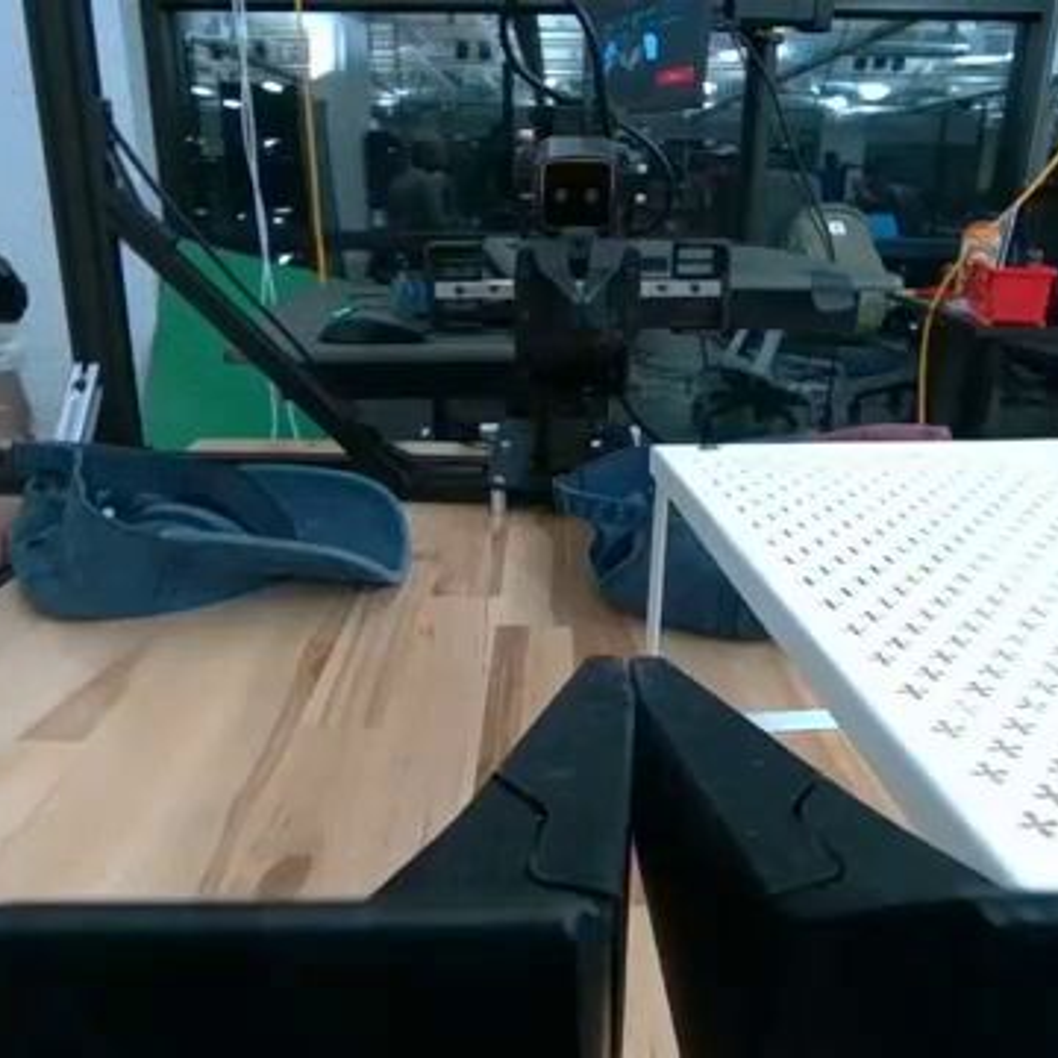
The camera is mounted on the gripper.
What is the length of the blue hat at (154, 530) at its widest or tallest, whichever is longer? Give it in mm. approx. 235 mm
